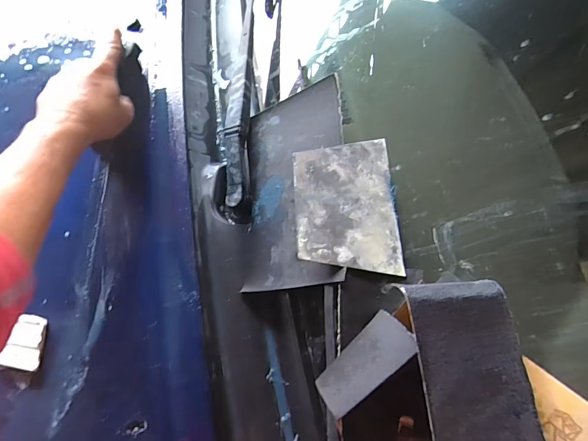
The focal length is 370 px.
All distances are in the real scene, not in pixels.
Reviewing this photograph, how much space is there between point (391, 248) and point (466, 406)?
5.49 inches

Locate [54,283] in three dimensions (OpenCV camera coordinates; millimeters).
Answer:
(-268, 70, 395)

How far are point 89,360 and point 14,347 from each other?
0.071m

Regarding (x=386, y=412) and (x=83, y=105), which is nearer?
(x=386, y=412)

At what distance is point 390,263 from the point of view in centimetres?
35.1

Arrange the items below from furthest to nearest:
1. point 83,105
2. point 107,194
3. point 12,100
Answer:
point 12,100 → point 107,194 → point 83,105

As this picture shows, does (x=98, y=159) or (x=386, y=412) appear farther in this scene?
(x=98, y=159)

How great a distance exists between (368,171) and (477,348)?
0.190 metres

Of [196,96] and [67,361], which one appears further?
[196,96]

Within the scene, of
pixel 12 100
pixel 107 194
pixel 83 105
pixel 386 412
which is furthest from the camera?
pixel 12 100

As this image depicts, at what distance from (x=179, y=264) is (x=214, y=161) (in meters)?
0.174

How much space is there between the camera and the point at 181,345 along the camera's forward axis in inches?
14.54

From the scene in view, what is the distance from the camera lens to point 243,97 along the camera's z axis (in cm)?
48.4

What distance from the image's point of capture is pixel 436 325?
27.3 centimetres

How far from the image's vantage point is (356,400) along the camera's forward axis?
0.260 m

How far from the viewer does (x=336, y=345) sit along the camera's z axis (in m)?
0.332

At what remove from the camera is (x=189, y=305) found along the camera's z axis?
0.385 m

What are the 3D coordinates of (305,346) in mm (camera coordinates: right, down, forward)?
(11, 133, 390)

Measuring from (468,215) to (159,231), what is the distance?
32.3 centimetres

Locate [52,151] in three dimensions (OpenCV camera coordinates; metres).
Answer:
(-0.212, -0.060, 0.308)

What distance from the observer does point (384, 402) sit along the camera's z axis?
1.040 ft

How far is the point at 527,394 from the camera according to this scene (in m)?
0.272

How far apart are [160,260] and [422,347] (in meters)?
0.281
